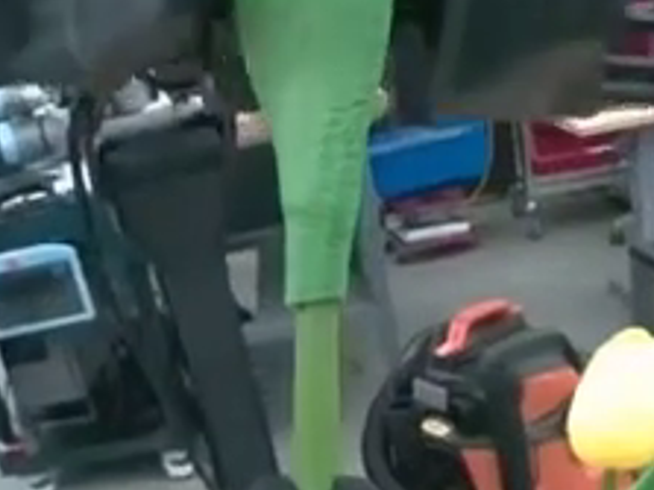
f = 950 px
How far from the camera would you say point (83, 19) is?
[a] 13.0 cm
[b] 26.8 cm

a

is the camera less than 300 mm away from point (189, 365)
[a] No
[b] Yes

a

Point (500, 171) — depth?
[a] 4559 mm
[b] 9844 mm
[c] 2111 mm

a

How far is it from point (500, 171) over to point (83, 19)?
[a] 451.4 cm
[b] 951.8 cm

a

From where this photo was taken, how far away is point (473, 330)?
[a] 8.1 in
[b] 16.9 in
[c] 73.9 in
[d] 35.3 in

c

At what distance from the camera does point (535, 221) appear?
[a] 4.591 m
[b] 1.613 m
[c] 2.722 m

a

